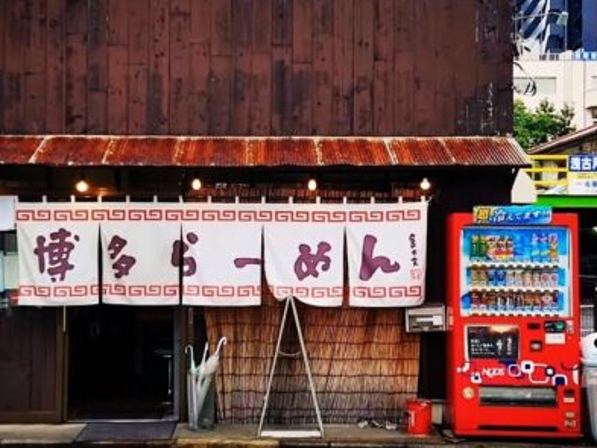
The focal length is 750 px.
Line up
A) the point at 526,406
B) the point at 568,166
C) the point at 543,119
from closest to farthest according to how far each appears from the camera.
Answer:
the point at 526,406, the point at 568,166, the point at 543,119

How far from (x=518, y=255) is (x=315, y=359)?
8.81 feet

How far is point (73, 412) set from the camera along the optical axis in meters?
9.46

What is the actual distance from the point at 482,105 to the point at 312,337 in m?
3.55

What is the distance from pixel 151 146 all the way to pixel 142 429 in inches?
131

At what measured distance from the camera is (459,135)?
934 centimetres

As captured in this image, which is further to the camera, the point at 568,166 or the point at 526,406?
the point at 568,166

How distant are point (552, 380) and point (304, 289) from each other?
9.58ft

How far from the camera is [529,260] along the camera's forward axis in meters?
8.65

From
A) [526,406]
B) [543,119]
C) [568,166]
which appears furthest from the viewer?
[543,119]

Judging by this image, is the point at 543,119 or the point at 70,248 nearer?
the point at 70,248

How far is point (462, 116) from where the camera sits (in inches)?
369

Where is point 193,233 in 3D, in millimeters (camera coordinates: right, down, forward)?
(-1231, 106, 8784)

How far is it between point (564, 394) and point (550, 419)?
1.05 ft

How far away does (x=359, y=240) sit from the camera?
886cm

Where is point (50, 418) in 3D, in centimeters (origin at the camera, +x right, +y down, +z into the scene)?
(-296, 232, 892)

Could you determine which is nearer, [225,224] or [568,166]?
[225,224]

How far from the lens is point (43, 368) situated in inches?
354

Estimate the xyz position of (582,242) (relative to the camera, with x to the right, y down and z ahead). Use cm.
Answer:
(1159, 74, 3121)

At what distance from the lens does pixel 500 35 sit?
9378mm

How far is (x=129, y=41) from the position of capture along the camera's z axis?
30.3 feet

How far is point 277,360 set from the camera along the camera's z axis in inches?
361

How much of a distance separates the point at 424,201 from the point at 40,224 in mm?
4529
